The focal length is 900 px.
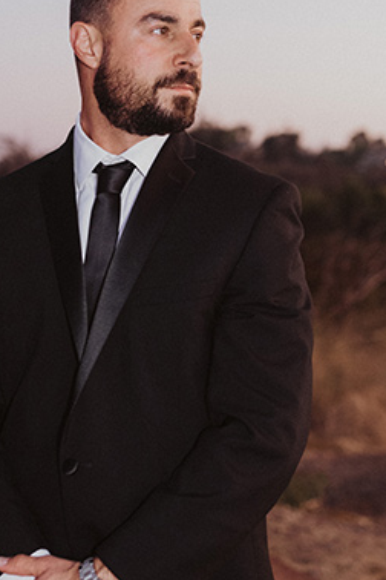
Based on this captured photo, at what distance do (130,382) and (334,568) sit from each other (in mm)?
2613

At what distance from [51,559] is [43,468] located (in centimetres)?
15

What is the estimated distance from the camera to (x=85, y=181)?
1.50 meters

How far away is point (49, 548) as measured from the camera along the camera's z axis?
4.69 feet

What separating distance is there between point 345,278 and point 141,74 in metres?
6.69

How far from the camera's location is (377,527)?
173 inches

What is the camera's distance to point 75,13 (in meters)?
1.46

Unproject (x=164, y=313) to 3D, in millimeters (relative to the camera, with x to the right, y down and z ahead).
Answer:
(-43, 35, 1366)

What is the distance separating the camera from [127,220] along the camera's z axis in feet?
4.63

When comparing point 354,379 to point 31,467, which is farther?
point 354,379

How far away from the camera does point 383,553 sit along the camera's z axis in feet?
12.9

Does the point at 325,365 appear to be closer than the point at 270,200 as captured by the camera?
No

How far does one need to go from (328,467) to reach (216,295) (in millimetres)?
4681

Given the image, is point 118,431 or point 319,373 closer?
point 118,431

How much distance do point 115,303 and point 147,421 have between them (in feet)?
0.60

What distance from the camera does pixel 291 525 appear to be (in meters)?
4.12

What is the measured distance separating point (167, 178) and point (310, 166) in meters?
10.6

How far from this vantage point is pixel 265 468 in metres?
1.31

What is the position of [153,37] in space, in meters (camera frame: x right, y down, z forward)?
(-0.06, -0.39, 1.37)

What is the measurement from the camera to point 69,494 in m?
1.38

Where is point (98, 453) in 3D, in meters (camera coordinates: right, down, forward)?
(-0.14, 0.25, 1.37)
